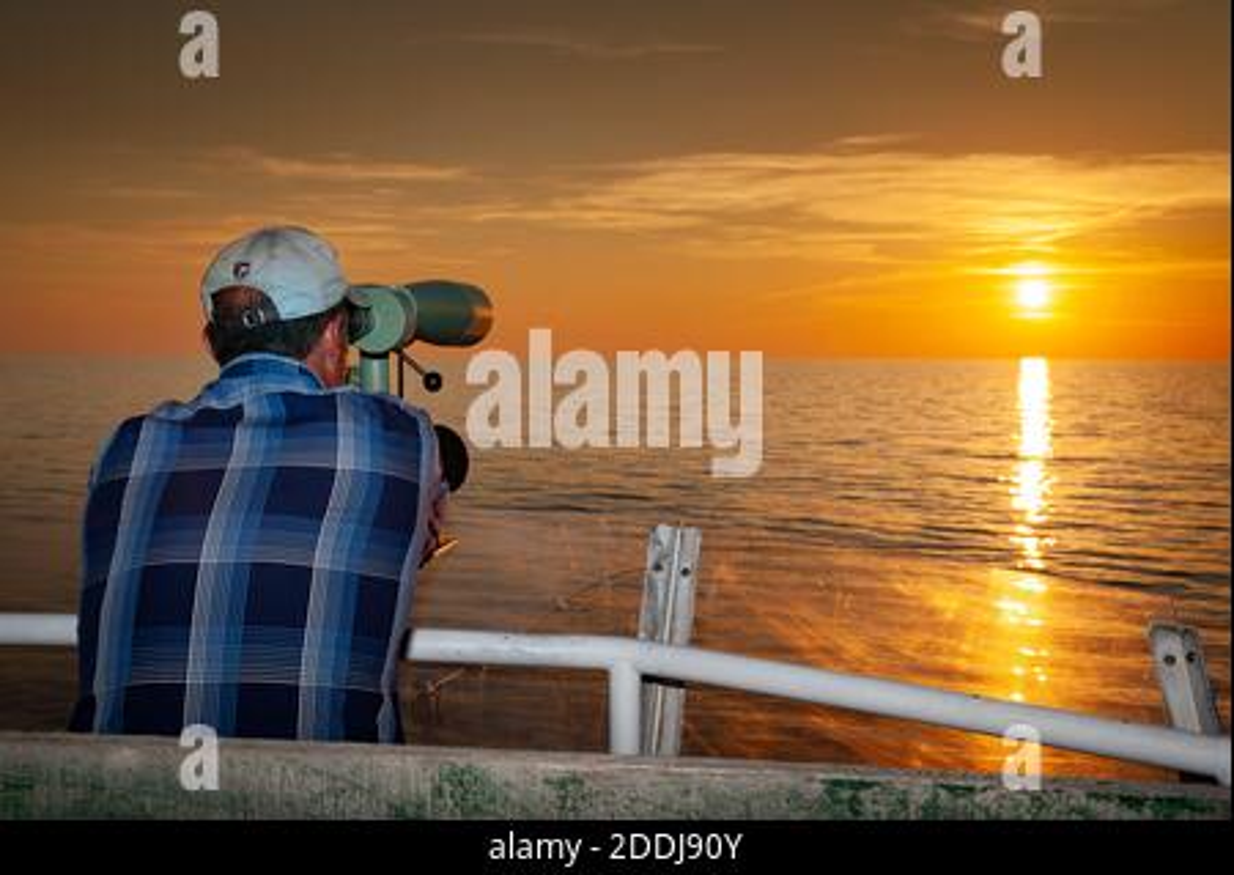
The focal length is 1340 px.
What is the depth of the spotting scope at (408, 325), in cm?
285.2
